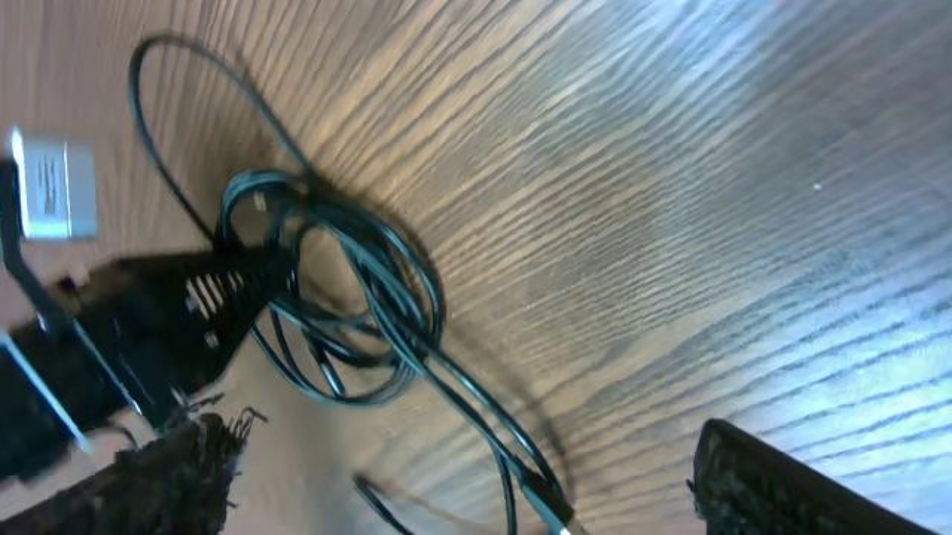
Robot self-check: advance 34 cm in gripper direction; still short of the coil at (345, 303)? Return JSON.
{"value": false}
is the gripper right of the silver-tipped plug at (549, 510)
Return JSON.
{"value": false}
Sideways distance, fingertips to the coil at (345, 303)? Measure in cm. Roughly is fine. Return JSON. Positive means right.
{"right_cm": -7}
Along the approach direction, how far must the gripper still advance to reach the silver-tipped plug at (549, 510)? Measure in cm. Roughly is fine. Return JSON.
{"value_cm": 10}
